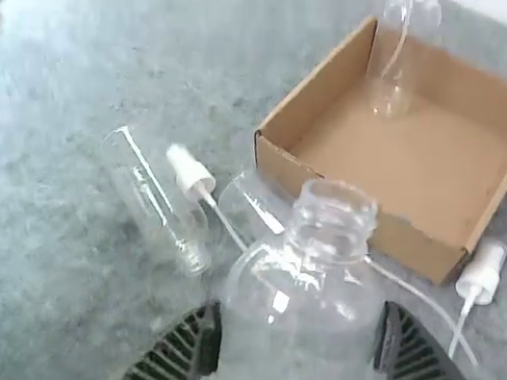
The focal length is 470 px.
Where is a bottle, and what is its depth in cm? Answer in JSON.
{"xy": [410, 20], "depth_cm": 32.6}
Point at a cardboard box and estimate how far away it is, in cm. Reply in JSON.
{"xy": [438, 166], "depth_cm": 37.4}
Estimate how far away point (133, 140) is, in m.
0.371
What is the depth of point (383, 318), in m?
0.130
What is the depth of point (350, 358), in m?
0.131
